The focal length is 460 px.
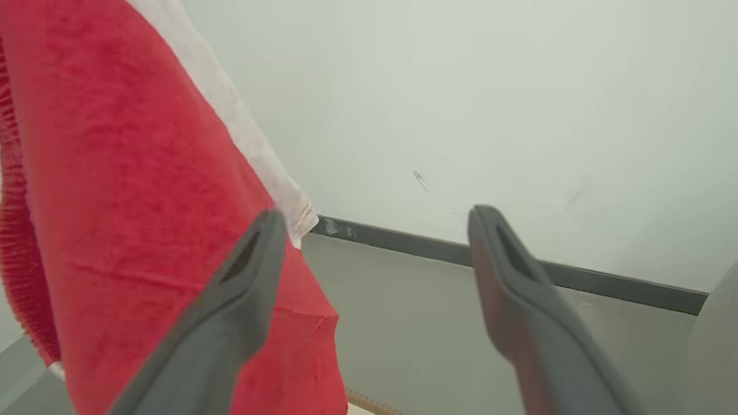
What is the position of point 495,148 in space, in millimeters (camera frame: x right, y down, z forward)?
(198, -93, 741)

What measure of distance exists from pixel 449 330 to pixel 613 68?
45.0 centimetres

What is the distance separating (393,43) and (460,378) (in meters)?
0.513

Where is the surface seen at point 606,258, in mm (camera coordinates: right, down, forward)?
(381, 83, 761)

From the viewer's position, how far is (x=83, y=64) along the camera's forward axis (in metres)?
0.121

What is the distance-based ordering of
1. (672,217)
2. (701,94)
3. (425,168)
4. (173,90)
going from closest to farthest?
1. (173,90)
2. (701,94)
3. (672,217)
4. (425,168)

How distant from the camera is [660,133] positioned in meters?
0.630

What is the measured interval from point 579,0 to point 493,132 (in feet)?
0.699

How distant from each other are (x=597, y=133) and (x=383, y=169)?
0.350 m

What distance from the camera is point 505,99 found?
0.694 m

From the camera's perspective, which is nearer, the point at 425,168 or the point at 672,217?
the point at 672,217

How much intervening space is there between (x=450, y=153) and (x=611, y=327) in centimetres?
37.5

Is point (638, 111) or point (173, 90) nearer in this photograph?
point (173, 90)

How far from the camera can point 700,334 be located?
0.474 m

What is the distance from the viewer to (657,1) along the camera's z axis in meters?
0.556

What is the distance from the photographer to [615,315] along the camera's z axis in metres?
0.766

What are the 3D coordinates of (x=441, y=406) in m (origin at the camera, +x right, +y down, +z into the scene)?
(0.099, 0.275, 0.645)

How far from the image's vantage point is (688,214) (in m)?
0.671

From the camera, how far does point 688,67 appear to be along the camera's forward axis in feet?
1.895

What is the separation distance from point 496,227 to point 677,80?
63.0cm

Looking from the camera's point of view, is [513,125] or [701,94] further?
[513,125]

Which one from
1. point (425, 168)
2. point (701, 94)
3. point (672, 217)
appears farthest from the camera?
point (425, 168)

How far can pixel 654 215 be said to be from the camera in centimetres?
69.2
